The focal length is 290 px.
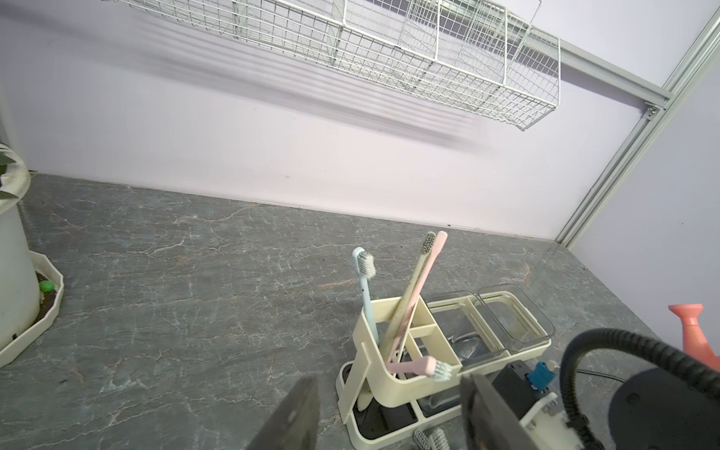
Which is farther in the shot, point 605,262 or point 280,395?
point 605,262

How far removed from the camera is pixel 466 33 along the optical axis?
48.4 centimetres

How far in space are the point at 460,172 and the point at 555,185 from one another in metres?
0.284

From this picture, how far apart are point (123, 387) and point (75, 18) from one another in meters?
0.440

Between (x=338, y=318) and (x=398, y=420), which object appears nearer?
(x=398, y=420)

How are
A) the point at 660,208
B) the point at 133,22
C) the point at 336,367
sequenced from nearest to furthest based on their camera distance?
1. the point at 336,367
2. the point at 133,22
3. the point at 660,208

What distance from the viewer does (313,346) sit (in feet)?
1.182

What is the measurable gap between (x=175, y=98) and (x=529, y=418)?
585 millimetres

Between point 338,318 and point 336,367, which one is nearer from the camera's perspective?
point 336,367

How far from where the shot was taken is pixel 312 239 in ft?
1.691

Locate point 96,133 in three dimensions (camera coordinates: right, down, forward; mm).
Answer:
(-399, -132, 491)

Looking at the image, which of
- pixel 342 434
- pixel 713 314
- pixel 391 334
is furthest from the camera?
pixel 713 314

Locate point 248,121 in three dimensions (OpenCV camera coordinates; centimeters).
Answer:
(-18.6, -16.4, 52.0)

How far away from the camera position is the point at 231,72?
18.91 inches

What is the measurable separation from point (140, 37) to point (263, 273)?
352mm

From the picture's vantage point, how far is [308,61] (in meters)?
0.493

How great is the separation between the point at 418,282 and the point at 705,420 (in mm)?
201

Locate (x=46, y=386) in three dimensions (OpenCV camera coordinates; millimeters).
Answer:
(-263, 128, 275)

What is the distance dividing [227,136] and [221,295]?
0.884ft

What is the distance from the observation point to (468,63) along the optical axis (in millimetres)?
522

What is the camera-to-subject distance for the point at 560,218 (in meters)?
0.790

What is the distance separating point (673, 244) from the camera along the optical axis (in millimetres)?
595

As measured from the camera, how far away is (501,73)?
54.2cm
